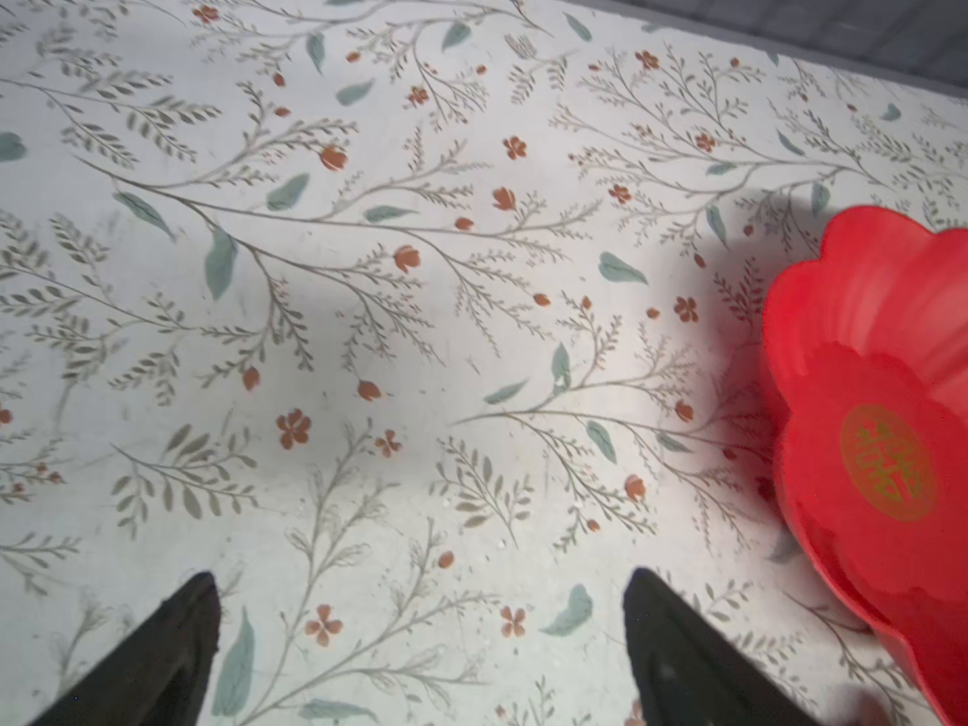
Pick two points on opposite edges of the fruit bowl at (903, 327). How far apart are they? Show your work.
Real size ≈ 21.4 cm
Edges: (906, 218), (906, 671)
Apparent size = 671 − 218 = 453 px
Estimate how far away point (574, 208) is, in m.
0.278
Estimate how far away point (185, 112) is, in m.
0.256
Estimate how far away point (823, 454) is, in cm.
24.7
